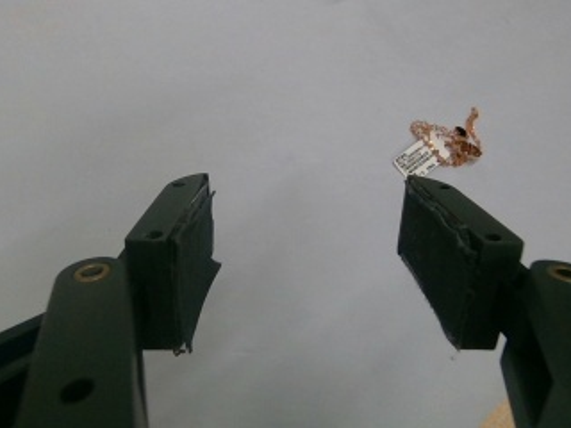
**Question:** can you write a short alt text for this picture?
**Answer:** a dark two-jaw gripper hovers over a pale surface with a small coppery chain-like item lying on it.

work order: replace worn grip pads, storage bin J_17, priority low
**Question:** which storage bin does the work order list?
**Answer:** the work order lists storage bin J_17.

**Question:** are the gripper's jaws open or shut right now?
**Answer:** wide open

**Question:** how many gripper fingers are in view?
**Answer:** two

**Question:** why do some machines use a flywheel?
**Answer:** a flywheel stores spinning energy so the machine runs more smoothly.

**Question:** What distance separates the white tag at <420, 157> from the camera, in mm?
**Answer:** 192 millimeters

